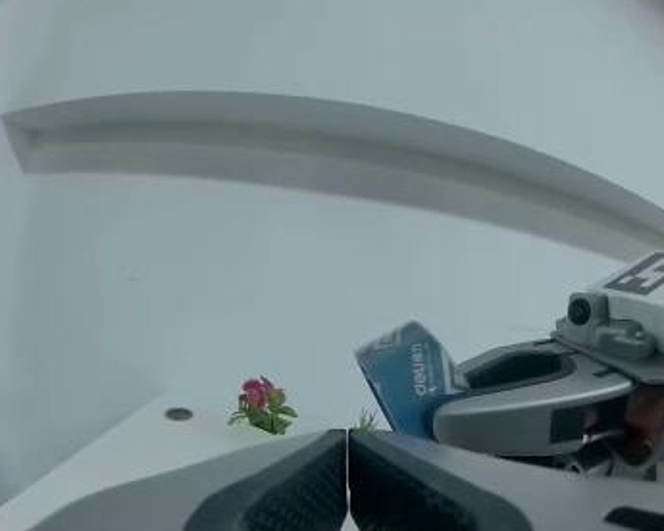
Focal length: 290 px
**Question:** In terms of distance to the camera, which is greater: the point at (316,239) or the point at (493,426)?
Options: the point at (493,426) | the point at (316,239)
**Answer:** the point at (316,239)

**Question:** I want the one farther from the camera, the point at (443,418) or the point at (443,79).
Options: the point at (443,79) | the point at (443,418)
**Answer:** the point at (443,79)

**Question:** I want to know how far the point at (451,75) is from the camera.
Options: 13.2 cm | 27.2 cm | 56.0 cm
**Answer:** 56.0 cm

**Question:** in the picture how much farther away the point at (416,158) is than the point at (445,456)
Options: 62.9 cm | 41.1 cm
**Answer:** 62.9 cm

**Question:** Kindly provide the distance between the point at (316,239) and the point at (443,418).
Options: 59.8 cm | 12.4 cm | 5.7 cm | 27.3 cm
**Answer:** 59.8 cm

